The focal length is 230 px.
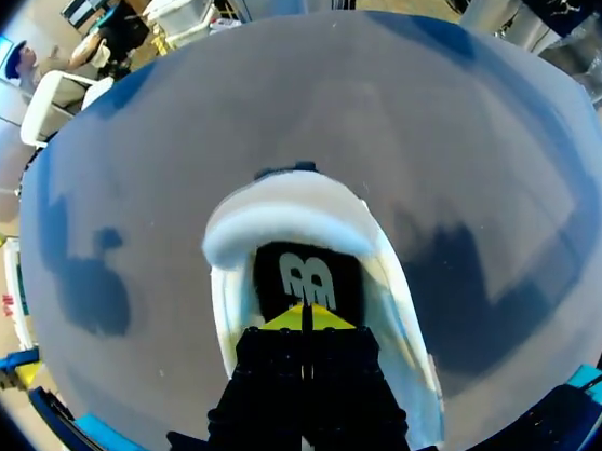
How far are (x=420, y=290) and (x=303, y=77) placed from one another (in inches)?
8.38

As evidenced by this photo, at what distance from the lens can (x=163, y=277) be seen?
18.3 cm

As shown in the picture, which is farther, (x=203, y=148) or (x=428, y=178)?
(x=203, y=148)

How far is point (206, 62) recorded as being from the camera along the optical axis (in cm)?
19.3

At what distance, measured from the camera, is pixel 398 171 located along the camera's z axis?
6.54 inches

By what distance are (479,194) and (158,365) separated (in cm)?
36.5

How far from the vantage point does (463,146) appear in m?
0.160

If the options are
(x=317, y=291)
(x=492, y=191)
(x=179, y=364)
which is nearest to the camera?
(x=317, y=291)

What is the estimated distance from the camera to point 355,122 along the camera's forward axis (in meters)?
0.172

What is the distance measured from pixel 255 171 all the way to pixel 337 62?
0.439 ft

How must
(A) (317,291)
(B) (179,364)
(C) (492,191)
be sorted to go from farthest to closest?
(B) (179,364) → (C) (492,191) → (A) (317,291)

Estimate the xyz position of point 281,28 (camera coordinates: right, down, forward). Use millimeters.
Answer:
(-25, -223, 187)

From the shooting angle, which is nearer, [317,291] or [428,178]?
[317,291]

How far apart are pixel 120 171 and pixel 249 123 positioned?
0.545 ft

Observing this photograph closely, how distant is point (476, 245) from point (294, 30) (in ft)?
0.936

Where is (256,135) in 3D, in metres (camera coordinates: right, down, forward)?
(-0.038, -0.076, 0.180)

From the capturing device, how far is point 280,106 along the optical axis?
17.9cm

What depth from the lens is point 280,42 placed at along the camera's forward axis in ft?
0.607

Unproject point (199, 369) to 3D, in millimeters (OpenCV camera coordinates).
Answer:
(-100, 141, 175)

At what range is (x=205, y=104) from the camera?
18.8 cm

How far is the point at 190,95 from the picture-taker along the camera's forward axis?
7.54 inches

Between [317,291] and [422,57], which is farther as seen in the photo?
[422,57]

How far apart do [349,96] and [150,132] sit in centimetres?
20.8
